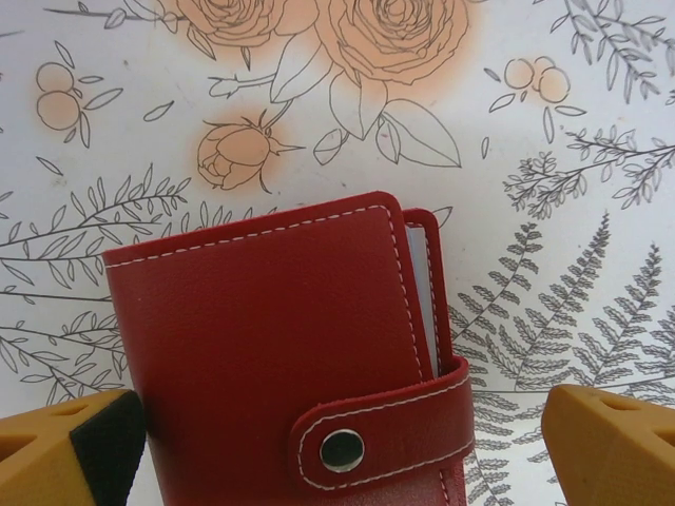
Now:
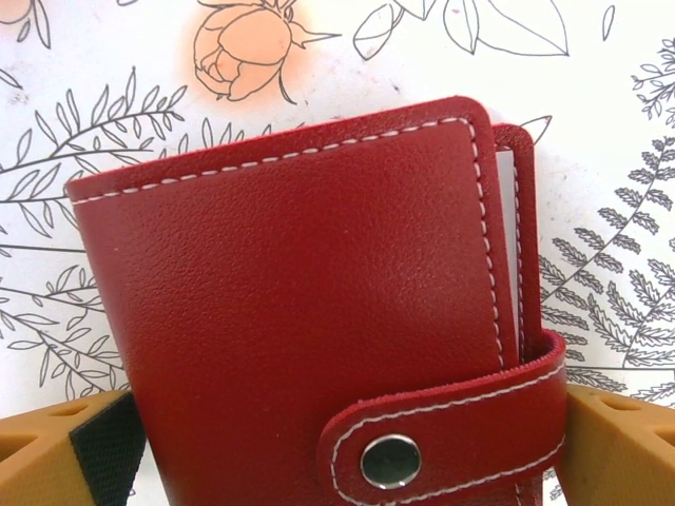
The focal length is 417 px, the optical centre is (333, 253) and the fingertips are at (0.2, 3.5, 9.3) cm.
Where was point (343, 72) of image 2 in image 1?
[306, 172]
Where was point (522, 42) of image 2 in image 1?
[430, 157]
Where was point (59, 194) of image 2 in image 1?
[82, 254]
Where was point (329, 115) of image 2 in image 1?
[295, 202]
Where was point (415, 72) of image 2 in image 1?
[356, 174]
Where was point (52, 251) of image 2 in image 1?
[70, 299]
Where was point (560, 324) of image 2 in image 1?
[467, 357]
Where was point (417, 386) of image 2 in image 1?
[360, 393]
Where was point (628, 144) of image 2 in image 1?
[504, 227]
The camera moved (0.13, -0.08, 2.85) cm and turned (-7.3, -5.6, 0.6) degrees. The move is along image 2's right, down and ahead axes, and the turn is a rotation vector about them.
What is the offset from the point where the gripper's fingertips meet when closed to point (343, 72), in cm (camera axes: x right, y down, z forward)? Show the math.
In image 1: (306, 172)
Lens distortion: small
Without the rotation = (306, 172) rotated by (7.3, 5.6, -0.6) degrees = (345, 115)
Disparity in y = 115 - 72 = 43 px
Pixels from centre = 115 - 253 = -138 px
Depth = (focal length · move down - pixels from centre · move ahead) / disparity = (417 · (-0.08) - (-138) · 2.85) / 43 = (-33.36 - (-393.3)) / 43 = 359.94 / 43 = 8.4 cm
Right of the camera = (x - centre x) · depth / focal length = (343 - 333) · 8.4 / 417 = 0.2 cm
Down from the camera = (y - centre y) · depth / focal length = (72 - 253) · 8.4 / 417 = -3.6 cm
From the fingertips = (right, down, depth) - fingertips = (0.2, -3.6, 8.4) - (0.2, 3.5, 9.3) = (0.0, -7.1, -0.9) cm
Would the fingertips close on that exact spot? no
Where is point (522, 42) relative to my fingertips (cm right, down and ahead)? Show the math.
In image 1: (430, 157)
Lens distortion: small
Without the rotation = (430, 157) rotated by (7.3, 5.6, -0.6) degrees = (478, 94)
Disparity in y = 94 - 42 = 52 px
Pixels from centre = 94 - 253 = -159 px
Depth = (focal length · move down - pixels from centre · move ahead) / disparity = (417 · (-0.08) - (-159) · 2.85) / 52 = (-33.36 - (-453.15)) / 52 = 419.79 / 52 = 8.1 cm
Right of the camera = (x - centre x) · depth / focal length = (522 - 333) · 8.1 / 417 = 3.7 cm
Down from the camera = (y - centre y) · depth / focal length = (42 - 253) · 8.1 / 417 = -4.1 cm
From the fingertips = (right, down, depth) - fingertips = (3.7, -4.1, 8.1) - (0.2, 3.5, 9.3) = (3.5, -7.6, -1.2) cm
Would the fingertips close on that exact spot? no
